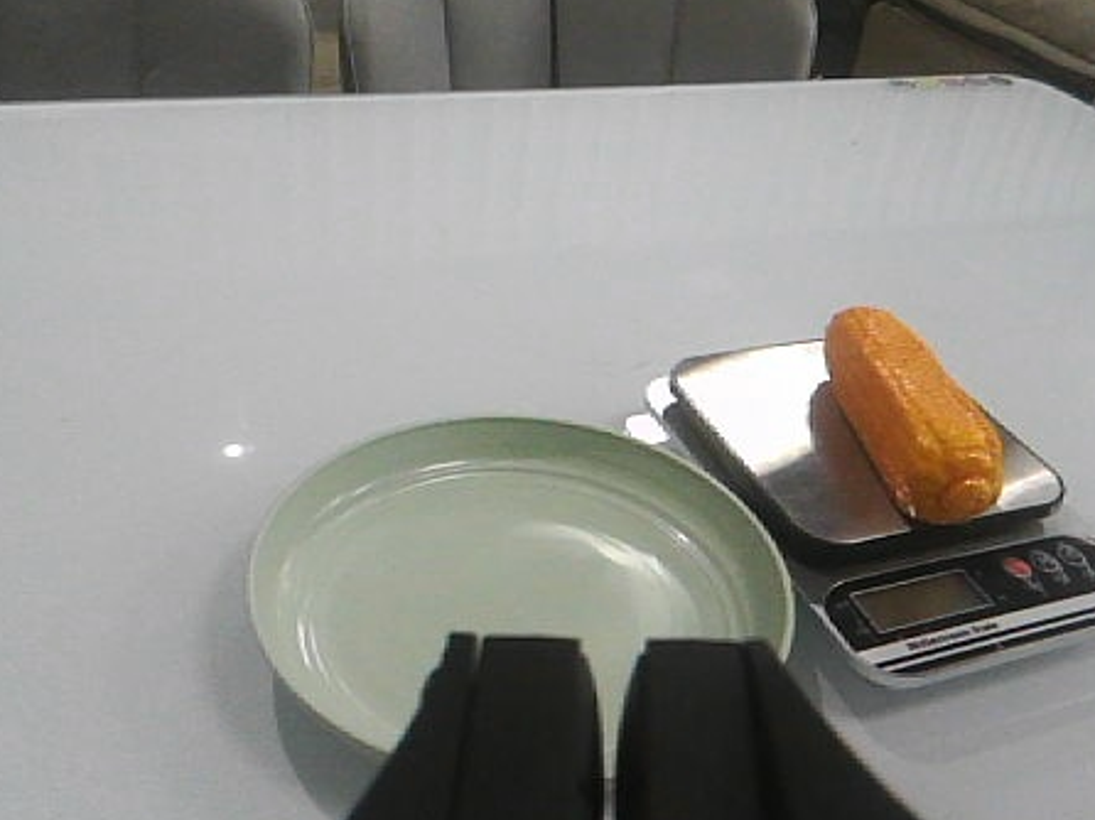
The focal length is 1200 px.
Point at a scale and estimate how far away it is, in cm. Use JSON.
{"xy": [924, 605], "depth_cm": 45.9}
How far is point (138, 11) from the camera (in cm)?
102.9
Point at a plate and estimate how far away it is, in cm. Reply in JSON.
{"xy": [489, 526], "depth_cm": 49.0}
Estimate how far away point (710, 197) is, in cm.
81.9
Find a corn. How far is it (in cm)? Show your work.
Position in the image: (931, 440)
Opposite edges: (859, 441), (958, 385)
Size in the image = sqrt((958 - 859)**2 + (441 - 385)**2) = 114 px
True size ~ 4.5 cm
Depth = focal length * true size / size in the image = 1200 * 4.5 / 114 = 47.4 cm
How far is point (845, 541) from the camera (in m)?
0.463
